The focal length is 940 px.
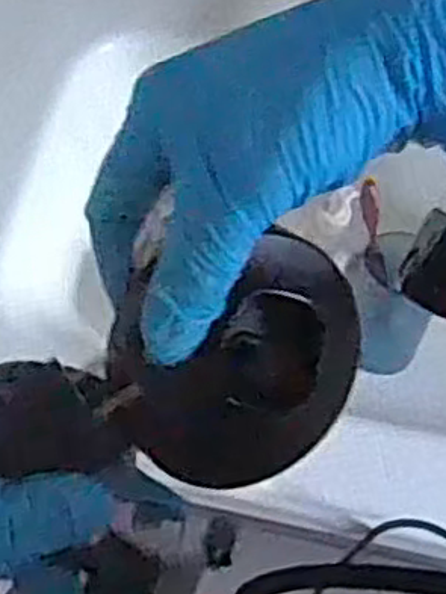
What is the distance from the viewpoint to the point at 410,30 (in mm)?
251

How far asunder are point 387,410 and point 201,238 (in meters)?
0.51

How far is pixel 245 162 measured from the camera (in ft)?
0.86

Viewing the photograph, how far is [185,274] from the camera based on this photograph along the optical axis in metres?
0.27

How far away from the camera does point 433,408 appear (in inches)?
28.99

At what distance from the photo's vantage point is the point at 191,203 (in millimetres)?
269

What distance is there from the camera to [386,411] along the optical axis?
2.469 feet

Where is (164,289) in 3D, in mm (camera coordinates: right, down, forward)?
(-17, -3, 271)

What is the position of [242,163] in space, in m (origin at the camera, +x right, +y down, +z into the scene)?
(0.006, -0.037, 0.261)

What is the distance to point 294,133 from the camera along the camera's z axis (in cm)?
25.6

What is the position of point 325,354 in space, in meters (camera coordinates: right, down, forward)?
(0.033, 0.018, 0.312)

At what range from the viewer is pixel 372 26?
25.2cm

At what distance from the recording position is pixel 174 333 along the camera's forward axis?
275mm
